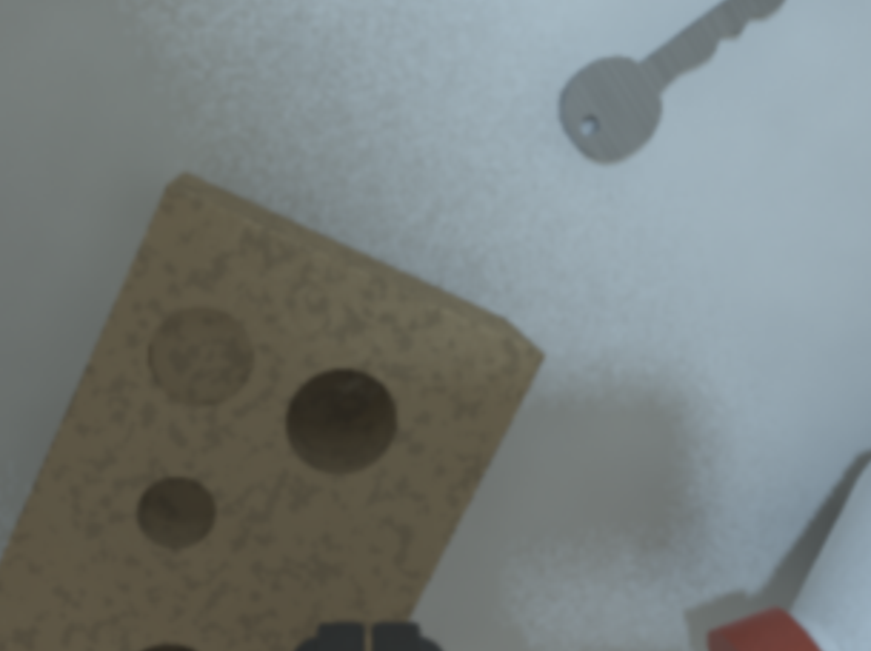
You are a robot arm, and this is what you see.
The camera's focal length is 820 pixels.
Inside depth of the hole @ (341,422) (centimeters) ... 2.3
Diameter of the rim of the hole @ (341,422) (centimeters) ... 1.9
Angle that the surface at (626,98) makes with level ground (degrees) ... 0
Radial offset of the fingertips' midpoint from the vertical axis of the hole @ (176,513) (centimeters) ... 3.7
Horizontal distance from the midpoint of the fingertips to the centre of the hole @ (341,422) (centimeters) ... 3.6
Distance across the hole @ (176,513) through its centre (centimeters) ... 1.4
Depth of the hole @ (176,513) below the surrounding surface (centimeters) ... 1.0
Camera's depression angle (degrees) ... 71
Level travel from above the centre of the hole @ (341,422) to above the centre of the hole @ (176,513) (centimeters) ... 3.2
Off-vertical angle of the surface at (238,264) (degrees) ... 90
